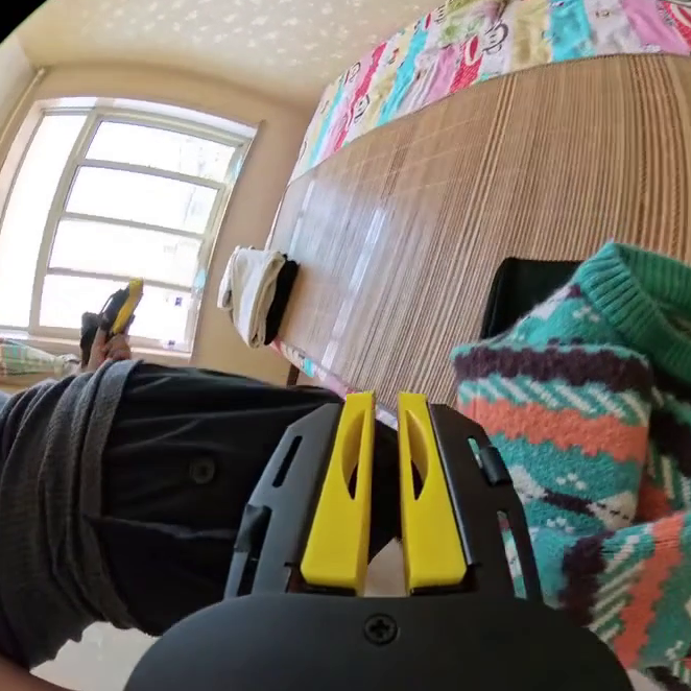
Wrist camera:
- In this picture, how far from the camera is pixel 334,238?
A: 1.02 m
B: 1.50 m
C: 0.69 m
D: 2.21 m
- A
- I want to know how far pixel 309,258 is from the camera.
A: 1.19 m
B: 0.29 m
C: 0.14 m
D: 0.59 m
- A
- Give me the range from the camera to pixel 132,260.
A: 1.97 m
B: 4.18 m
- A
- Let me know the depth of pixel 151,193.
A: 1.91 m
B: 3.02 m
- A
- Ranking pixel 180,233 and pixel 549,184 by distance from the camera, which comes out farther?
A: pixel 549,184
B: pixel 180,233
- B
- How far is pixel 180,189 from me, looking through this camera?
A: 1.37 m
B: 2.00 m
- B
- Using depth, how far is pixel 309,258 from pixel 549,184?
A: 0.56 m
B: 0.93 m
- B
- Please estimate how far pixel 132,260 lies from pixel 180,189.
A: 0.20 m
B: 0.65 m
C: 0.36 m
D: 1.16 m
- B
